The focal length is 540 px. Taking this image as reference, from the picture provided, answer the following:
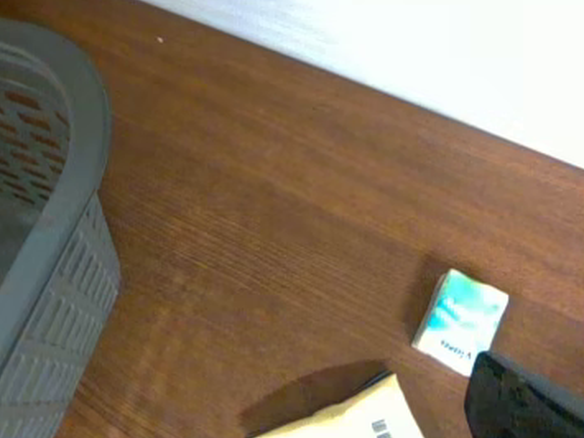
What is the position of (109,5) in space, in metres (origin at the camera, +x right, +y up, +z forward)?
(-0.221, 0.259, 0.613)

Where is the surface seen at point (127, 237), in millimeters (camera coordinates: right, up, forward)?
(-164, -19, 514)

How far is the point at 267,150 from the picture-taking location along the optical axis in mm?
559

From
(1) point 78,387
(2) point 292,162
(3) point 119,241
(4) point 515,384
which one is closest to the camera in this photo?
(4) point 515,384

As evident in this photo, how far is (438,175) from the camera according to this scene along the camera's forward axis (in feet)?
1.845

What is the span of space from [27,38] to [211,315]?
1.020ft

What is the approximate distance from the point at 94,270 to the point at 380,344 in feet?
0.875

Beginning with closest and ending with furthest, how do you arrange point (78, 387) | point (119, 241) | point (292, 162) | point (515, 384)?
point (515, 384) < point (78, 387) < point (119, 241) < point (292, 162)

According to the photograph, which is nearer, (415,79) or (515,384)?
(515,384)

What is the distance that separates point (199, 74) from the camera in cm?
58.7

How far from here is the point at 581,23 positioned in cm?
43.0

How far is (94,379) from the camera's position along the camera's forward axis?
1.529 feet

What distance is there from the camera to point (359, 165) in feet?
1.837

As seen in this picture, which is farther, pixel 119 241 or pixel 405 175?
pixel 405 175

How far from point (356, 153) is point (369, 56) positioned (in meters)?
0.100

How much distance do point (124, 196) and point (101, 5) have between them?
258 millimetres

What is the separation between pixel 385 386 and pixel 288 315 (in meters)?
0.101

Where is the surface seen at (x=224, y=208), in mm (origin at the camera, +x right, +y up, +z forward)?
(-69, 11, 533)

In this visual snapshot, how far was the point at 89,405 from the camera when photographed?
0.458m

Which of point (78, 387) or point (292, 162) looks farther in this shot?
point (292, 162)

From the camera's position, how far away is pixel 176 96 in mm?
574

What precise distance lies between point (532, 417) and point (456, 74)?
495mm

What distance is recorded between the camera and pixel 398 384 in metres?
0.489
